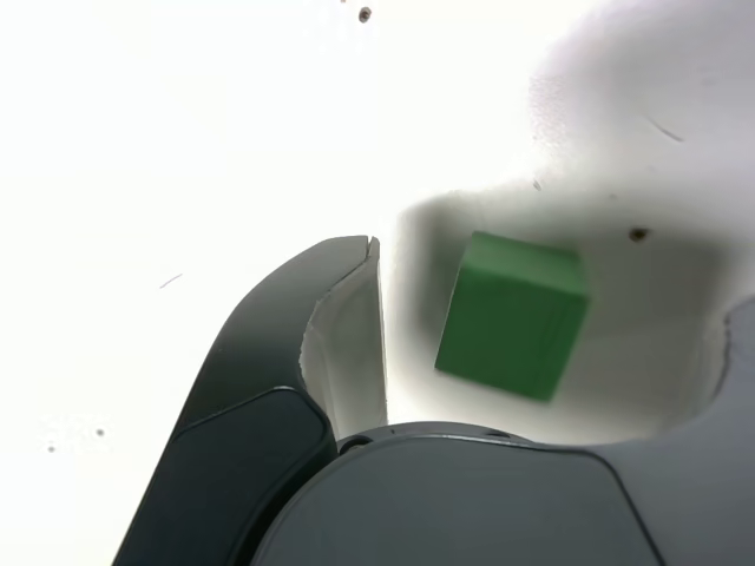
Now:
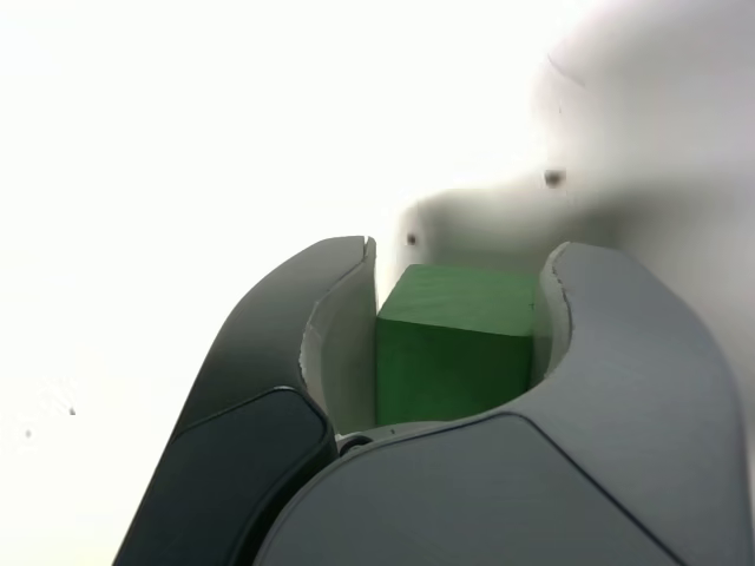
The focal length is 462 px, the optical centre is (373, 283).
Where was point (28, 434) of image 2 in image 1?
[51, 449]
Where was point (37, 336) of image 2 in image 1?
[67, 355]
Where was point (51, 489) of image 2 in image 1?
[70, 506]
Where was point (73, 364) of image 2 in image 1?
[104, 385]
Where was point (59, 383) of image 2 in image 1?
[88, 402]
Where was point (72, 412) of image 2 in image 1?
[100, 432]
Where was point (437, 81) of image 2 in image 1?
[522, 129]
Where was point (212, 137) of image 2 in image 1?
[274, 169]
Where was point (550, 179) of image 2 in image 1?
[634, 234]
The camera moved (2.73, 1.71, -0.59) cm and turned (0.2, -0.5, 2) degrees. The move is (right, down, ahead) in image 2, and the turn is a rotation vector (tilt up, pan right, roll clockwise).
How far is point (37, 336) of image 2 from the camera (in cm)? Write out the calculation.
Match in image 1: (67, 355)
Lens distortion: small
Without the rotation = (67, 355) rotated by (-0.2, 0.5, -2) degrees = (75, 367)
Parallax in x = 75 - 37 = 38 px
Pixels from centre = 75 - 373 = -298 px
Depth = (focal length * move right - pixels from centre * move ahead) / parallax = (462 * 2.73 - (-298) * (-0.59)) / 38 = (1261.26 - 175.82) / 38 = 1085.44 / 38 = 28.6 cm
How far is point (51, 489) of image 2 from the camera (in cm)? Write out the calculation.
Match in image 1: (70, 506)
Lens distortion: small
Without the rotation = (70, 506) rotated by (-0.2, 0.5, -2) degrees = (83, 517)
Parallax in x = 83 - 51 = 32 px
Pixels from centre = 83 - 373 = -290 px
Depth = (focal length * move right - pixels from centre * move ahead) / parallax = (462 * 2.73 - (-290) * (-0.59)) / 32 = (1261.26 - 171.1) / 32 = 1090.16 / 32 = 34.1 cm
